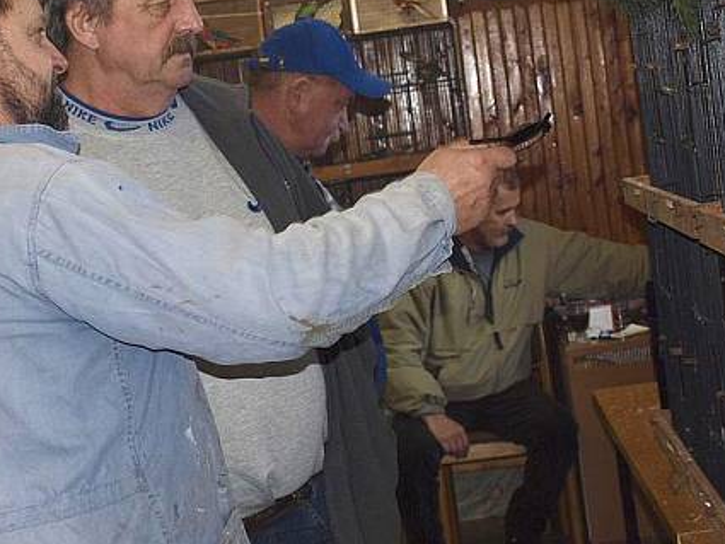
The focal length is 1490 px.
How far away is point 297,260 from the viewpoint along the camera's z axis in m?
1.58

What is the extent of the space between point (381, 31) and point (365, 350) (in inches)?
166

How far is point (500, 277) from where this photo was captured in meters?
5.91

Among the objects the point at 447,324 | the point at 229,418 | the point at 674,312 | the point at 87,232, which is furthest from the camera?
the point at 447,324

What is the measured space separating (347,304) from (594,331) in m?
4.51

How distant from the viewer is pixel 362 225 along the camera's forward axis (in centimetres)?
165

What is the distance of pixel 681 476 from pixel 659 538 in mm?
2364

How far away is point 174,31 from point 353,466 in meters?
0.82

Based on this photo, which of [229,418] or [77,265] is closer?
[77,265]

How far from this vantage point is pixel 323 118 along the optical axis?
3.58m

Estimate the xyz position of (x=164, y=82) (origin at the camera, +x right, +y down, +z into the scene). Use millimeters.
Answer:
(-335, -320, 2513)

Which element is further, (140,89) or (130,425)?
(140,89)

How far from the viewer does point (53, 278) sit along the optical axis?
5.09 ft

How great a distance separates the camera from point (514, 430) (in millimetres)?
5843

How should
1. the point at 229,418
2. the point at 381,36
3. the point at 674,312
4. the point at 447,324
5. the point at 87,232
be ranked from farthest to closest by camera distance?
the point at 381,36
the point at 447,324
the point at 674,312
the point at 229,418
the point at 87,232

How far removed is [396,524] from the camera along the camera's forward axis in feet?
8.72

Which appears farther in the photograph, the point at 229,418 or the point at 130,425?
the point at 229,418

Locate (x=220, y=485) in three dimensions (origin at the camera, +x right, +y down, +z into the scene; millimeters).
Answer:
(-171, 257, 1786)

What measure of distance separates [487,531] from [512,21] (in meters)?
2.40

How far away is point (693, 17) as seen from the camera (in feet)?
8.94

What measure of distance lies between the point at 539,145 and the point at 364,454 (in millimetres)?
4802

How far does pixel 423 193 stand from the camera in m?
1.72

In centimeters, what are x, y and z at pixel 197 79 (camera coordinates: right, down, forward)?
(-31, -36, 274)
